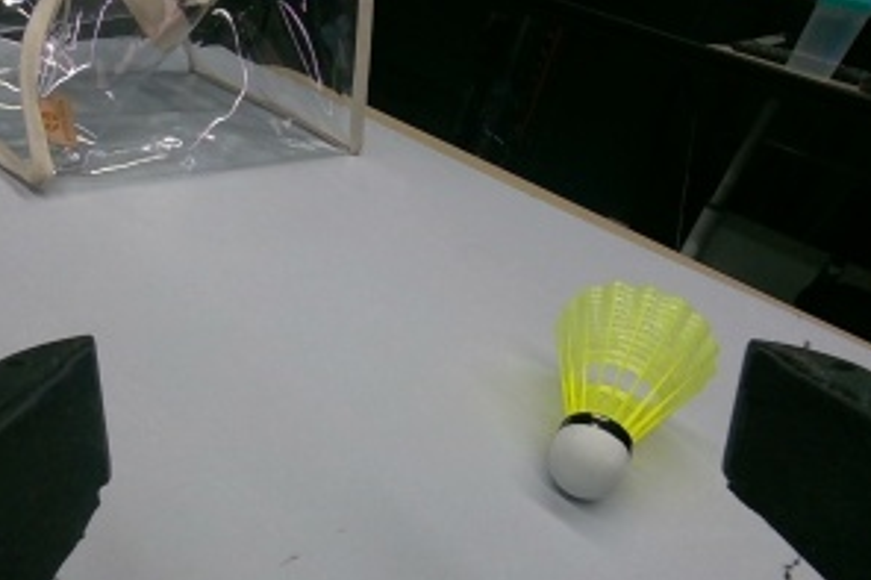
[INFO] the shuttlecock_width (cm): 5
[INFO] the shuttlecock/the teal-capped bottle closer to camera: shuttlecock
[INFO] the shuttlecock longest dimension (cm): 8
